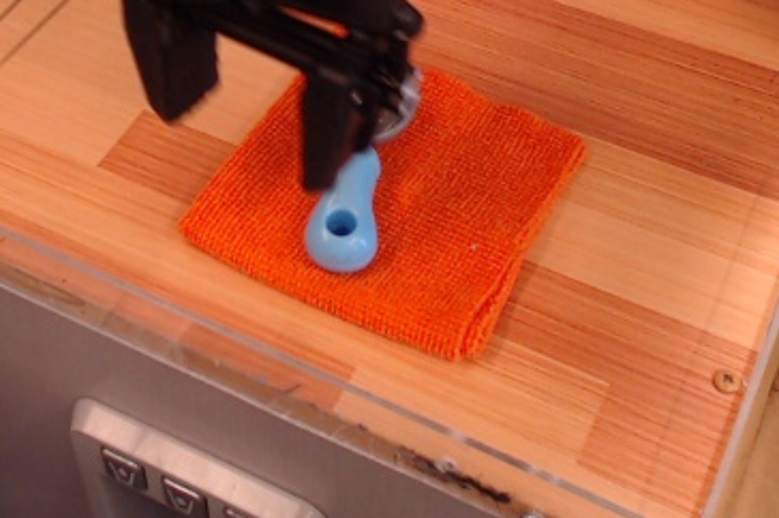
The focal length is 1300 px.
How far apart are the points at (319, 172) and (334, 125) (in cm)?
2.3
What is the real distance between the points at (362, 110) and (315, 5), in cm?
3.5
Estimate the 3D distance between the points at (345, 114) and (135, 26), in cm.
7.3
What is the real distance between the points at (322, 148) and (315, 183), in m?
0.016
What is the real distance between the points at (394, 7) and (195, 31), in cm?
7.9
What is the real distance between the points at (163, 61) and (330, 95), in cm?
6.2
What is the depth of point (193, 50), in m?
0.399
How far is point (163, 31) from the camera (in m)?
0.380
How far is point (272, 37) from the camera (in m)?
0.365
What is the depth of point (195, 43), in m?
0.398
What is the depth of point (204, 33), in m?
0.400
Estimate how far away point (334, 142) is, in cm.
36.0
